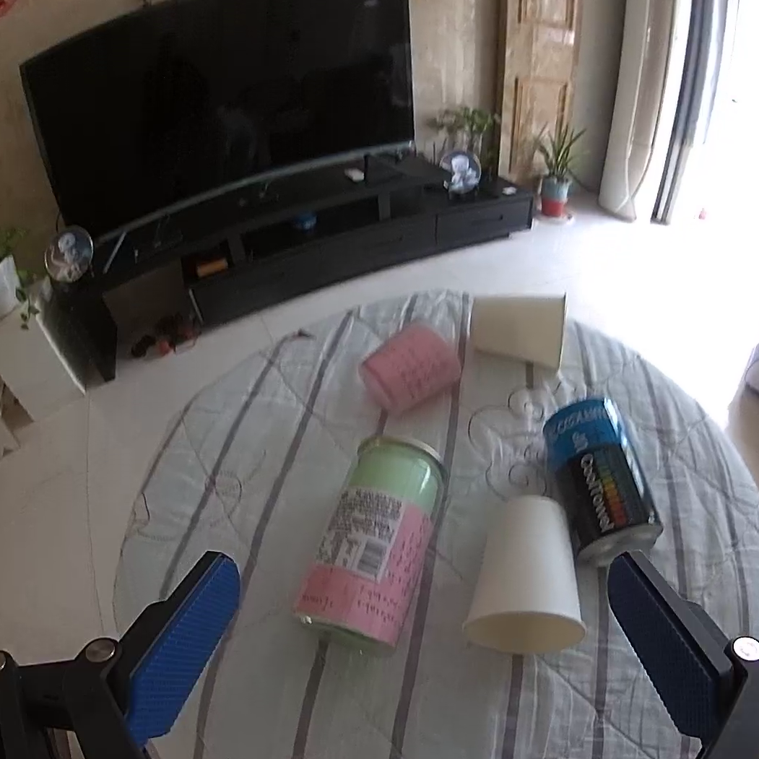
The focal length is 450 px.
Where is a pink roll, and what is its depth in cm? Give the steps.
Position in the image: (409, 370)
Opposite edges: (368, 391), (455, 343)
Apparent span = sqrt((455 - 368)^2 + (391 - 343)^2) = 99 px
Physical span: about 8.2 cm
Depth = focal length * physical span / apparent span = 450 * 8.2 / 99 = 37.3 cm
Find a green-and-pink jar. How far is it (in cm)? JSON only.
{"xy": [373, 542], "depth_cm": 24.8}
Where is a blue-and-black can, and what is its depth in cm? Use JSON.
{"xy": [604, 485], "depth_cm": 27.6}
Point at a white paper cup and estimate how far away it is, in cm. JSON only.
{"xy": [528, 579], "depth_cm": 23.2}
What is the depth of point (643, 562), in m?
0.10
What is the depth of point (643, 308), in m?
1.68
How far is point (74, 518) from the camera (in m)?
1.08
